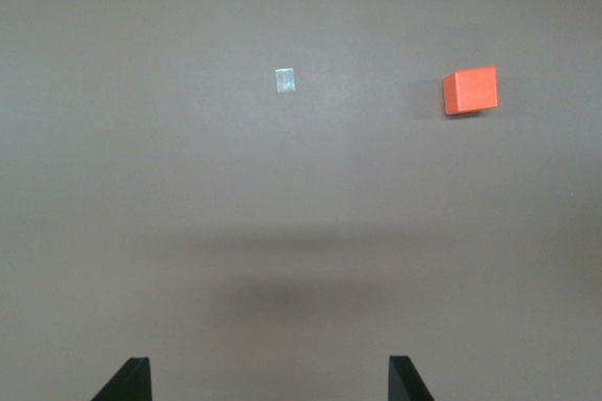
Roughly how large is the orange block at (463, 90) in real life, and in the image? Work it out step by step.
Real size ≈ 6.1 cm
Endpoints: (444, 93), (496, 87)
Apparent size = sqrt((496 - 444)^2 + (93 - 87)^2) = 52 px
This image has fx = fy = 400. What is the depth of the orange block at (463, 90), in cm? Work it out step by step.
Distance from the camera = focal length * real size / apparent size = 400 * 6.1 / 52 = 46.9 cm
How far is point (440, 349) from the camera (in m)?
0.58
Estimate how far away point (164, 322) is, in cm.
58.6
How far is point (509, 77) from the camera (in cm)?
52.4
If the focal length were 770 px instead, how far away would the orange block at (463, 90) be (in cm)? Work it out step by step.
Distance from the camera = focal length * real size / apparent size = 770 * 6.1 / 52 = 90.3 cm
